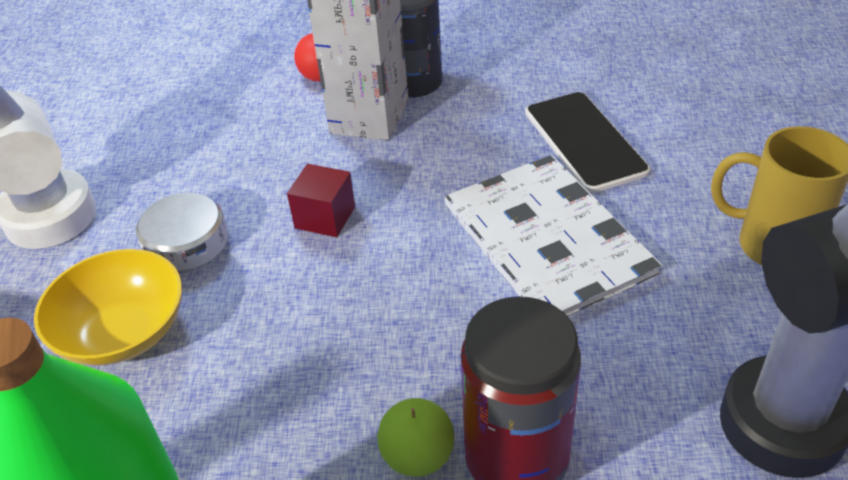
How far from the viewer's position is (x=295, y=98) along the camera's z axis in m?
1.05

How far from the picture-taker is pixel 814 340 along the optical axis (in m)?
0.58

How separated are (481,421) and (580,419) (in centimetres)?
14.0

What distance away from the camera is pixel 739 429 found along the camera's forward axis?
66.2 centimetres

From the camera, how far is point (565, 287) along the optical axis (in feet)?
2.61

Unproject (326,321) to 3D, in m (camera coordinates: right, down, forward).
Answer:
(-0.089, 0.075, 0.798)

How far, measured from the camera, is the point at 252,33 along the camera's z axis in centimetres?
116.1

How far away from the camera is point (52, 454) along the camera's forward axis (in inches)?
16.14

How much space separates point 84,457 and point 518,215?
0.53 meters

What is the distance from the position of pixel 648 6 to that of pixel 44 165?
771 mm

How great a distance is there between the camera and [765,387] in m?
0.65

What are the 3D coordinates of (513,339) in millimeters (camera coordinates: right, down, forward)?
(60, 66, 582)

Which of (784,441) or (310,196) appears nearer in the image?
(784,441)

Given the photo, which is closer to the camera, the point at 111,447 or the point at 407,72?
the point at 111,447

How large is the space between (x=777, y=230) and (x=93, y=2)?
3.391 feet

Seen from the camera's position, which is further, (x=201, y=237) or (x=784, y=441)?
(x=201, y=237)

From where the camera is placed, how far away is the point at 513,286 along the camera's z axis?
0.81 metres
